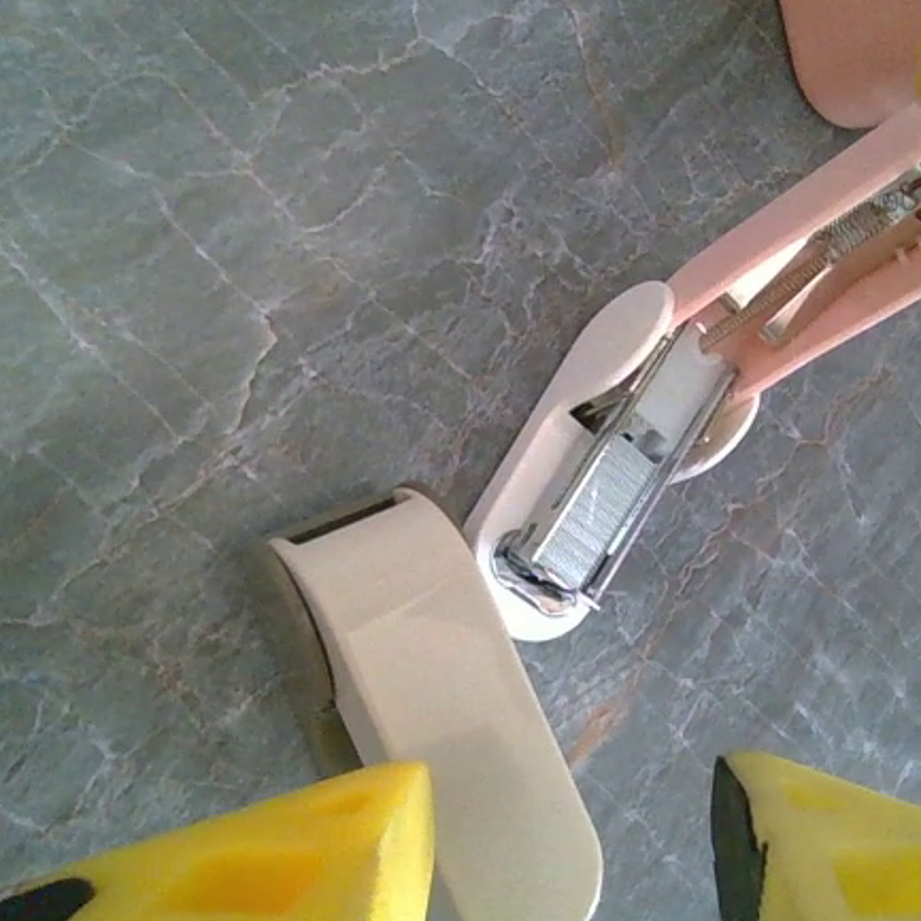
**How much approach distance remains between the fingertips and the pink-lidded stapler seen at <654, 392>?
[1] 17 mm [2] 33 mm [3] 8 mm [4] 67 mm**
4

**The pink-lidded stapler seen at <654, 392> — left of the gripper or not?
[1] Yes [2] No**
2

